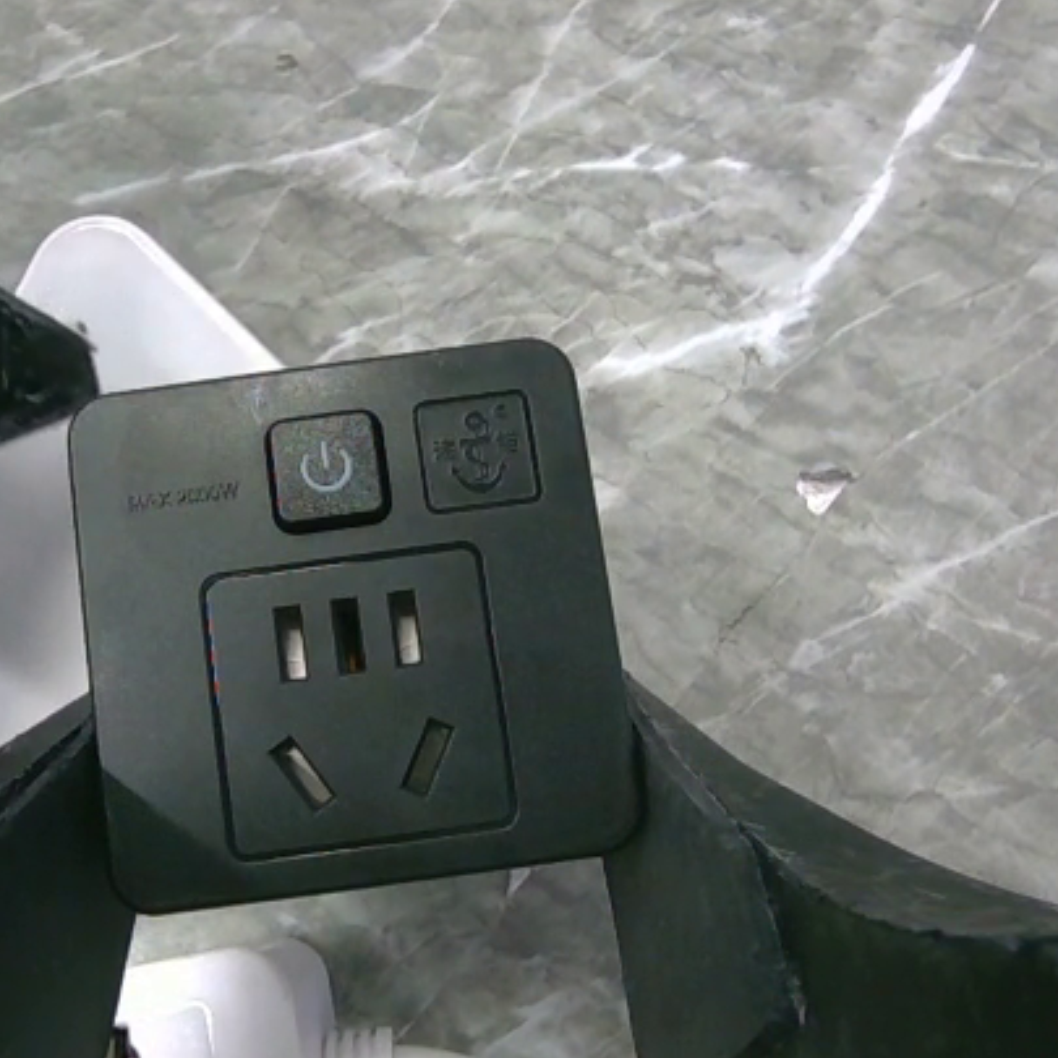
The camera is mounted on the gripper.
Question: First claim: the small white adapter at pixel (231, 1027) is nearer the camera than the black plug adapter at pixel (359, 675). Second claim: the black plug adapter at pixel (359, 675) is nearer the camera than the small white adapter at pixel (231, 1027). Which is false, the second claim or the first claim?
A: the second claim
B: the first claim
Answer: B: the first claim

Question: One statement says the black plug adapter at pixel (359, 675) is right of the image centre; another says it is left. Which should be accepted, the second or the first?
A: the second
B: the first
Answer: A: the second

